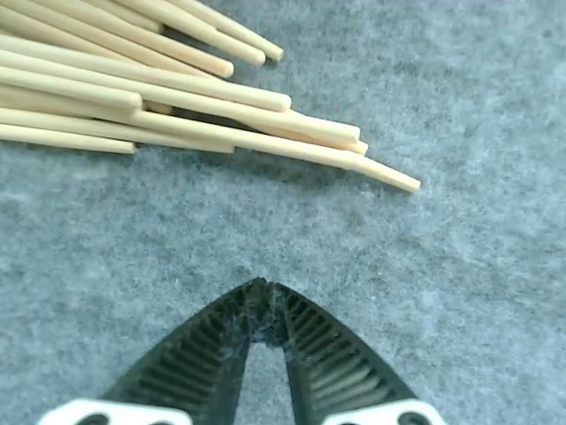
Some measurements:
How far is the grey mat at (x=459, y=265) from where the picture was taken? Tell me briefly.
Answer:
About 13.7 cm.
what is distance of the point at (x=123, y=247) to the camera
Tell me briefly.
Answer:
Maybe 14.1 cm.
How far is it from the grey mat at (x=459, y=265) over to the loose chopsticks at (x=177, y=97)? Answer in a sentence.
Answer:
I get 11.4 cm.
Depth estimate for the point at (x=414, y=273), please. Tell me briefly.
Answer:
Looks like 13.7 cm.
Which sits closer to the camera, the point at (x=403, y=390) or the loose chopsticks at (x=177, y=97), in this frame? Answer in a sentence.
Answer:
The point at (x=403, y=390) is closer to the camera.
camera to the point at (x=275, y=229) distance pls
Tell me briefly.
Answer:
14.1 cm from the camera.
Quick one: depth of the point at (x=81, y=369)? Answer in a sentence.
Answer:
I'd say 13.5 cm.
Estimate depth: the point at (x=377, y=52). Answer in a sentence.
Answer:
It's about 15.1 cm away.
